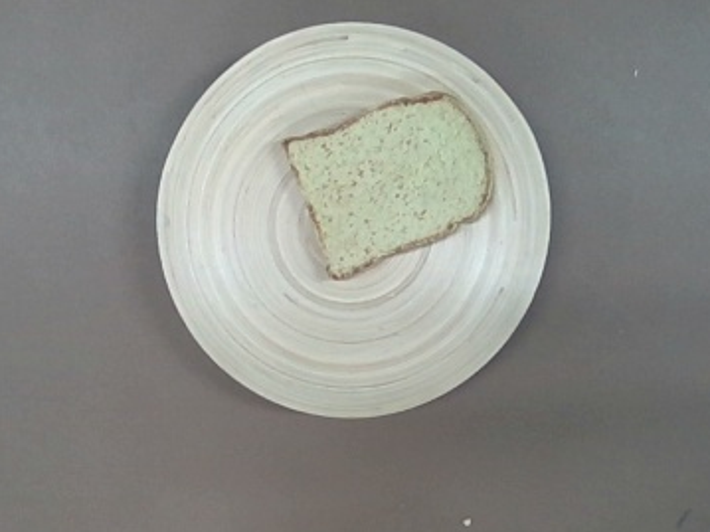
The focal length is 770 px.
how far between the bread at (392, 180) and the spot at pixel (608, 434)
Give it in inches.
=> 11.4 in
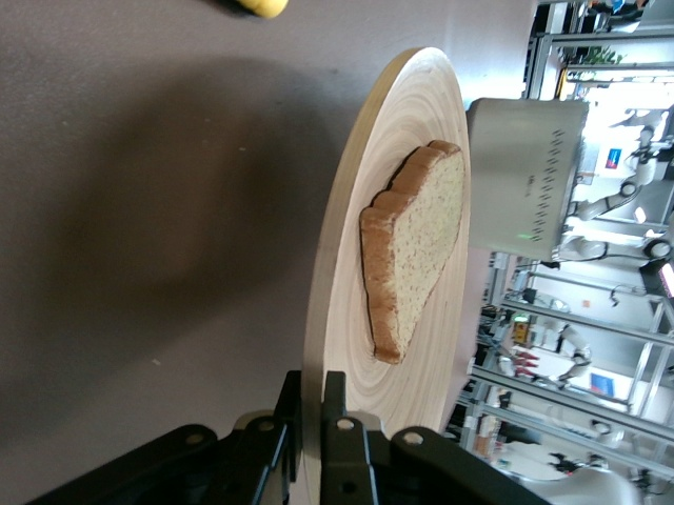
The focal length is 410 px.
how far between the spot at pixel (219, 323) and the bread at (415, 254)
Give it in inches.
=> 5.0 in
